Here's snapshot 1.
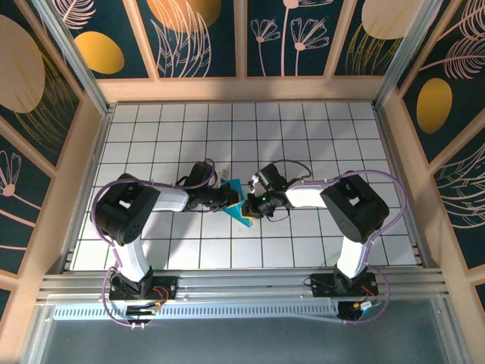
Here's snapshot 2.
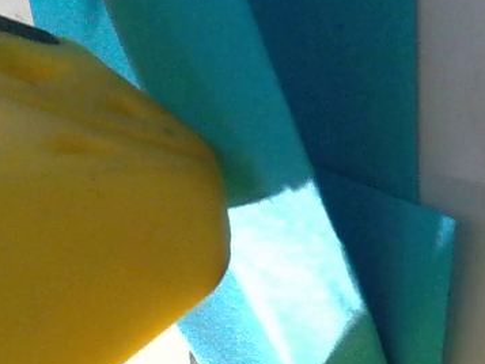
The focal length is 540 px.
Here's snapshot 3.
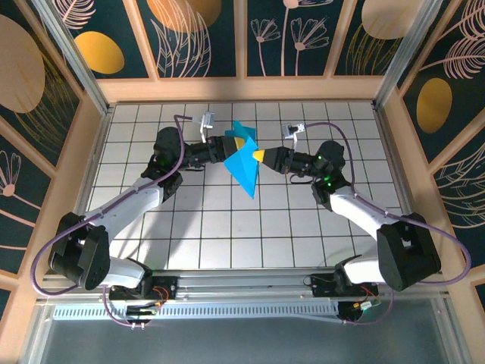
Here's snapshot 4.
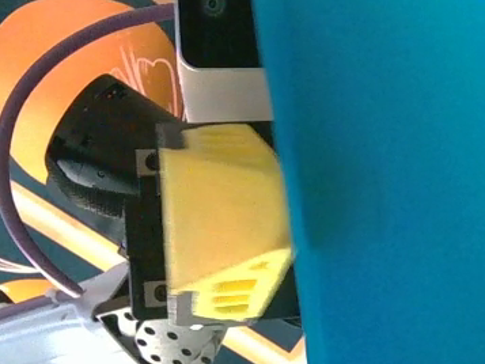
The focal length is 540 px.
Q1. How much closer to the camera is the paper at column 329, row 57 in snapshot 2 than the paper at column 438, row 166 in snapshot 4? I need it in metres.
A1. 0.040 meters

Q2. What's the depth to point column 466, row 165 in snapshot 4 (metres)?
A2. Approx. 0.106 meters

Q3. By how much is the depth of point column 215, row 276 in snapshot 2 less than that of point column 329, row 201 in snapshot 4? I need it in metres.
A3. 0.043 meters

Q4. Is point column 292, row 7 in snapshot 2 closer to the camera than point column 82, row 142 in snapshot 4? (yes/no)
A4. Yes

